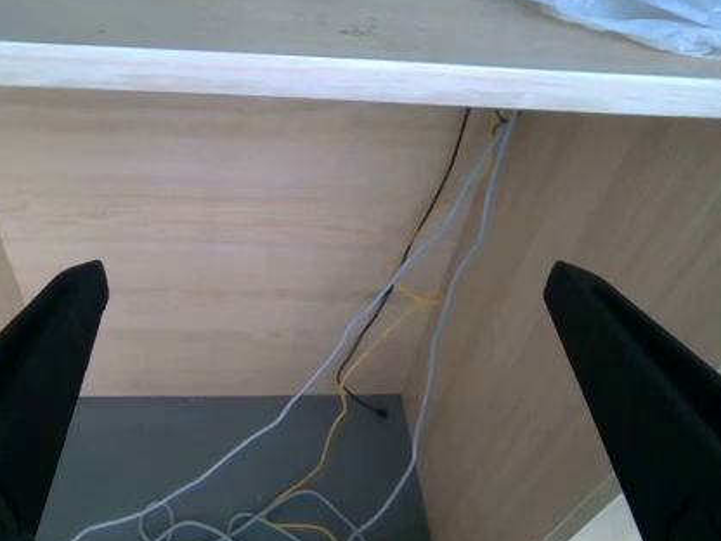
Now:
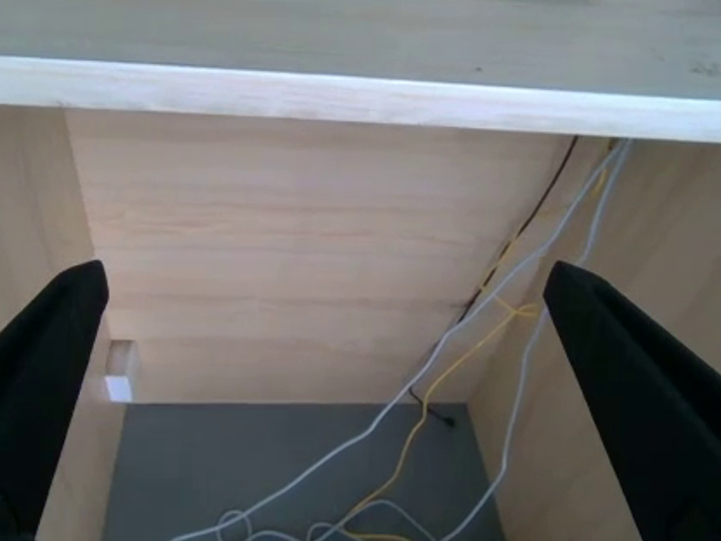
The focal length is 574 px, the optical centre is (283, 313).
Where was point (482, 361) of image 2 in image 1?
[408, 353]
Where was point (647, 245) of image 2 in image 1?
[527, 229]
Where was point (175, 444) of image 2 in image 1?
[104, 435]
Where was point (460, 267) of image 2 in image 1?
[370, 257]
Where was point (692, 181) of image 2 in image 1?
[559, 164]
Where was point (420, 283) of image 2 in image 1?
[332, 273]
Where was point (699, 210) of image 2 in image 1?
[564, 193]
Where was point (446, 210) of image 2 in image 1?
[346, 199]
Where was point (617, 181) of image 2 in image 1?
[505, 167]
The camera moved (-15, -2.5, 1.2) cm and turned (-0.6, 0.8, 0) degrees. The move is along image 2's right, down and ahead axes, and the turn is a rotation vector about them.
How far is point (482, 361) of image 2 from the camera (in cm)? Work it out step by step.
Match in image 1: (408, 353)
Lens distortion: small
Without the rotation = (408, 353) rotated by (0.6, -0.8, 0) degrees = (400, 347)
Disparity in x = 400 − 482 = -82 px
Pixels from centre = 400 − 283 = 117 px
Depth = (focal length × move right − pixels from centre × move ahead) / disparity = (574 × (-15) − 117 × 1.2) / (-82) = (-8610 − 140.4) / (-82) = -8750.4 / (-82) = 106.7 cm
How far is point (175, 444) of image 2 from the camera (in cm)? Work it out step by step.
Match in image 1: (104, 435)
Lens distortion: small
Without the rotation = (104, 435) rotated by (0.6, -0.8, 0) degrees = (96, 429)
Disparity in x = 96 − 175 = -79 px
Pixels from centre = 96 − 283 = -187 px
Depth = (focal length × move right − pixels from centre × move ahead) / disparity = (574 × (-15) − (-187) × 1.2) / (-79) = (-8610 − (-224.4)) / (-79) = -8385.6 / (-79) = 106.1 cm
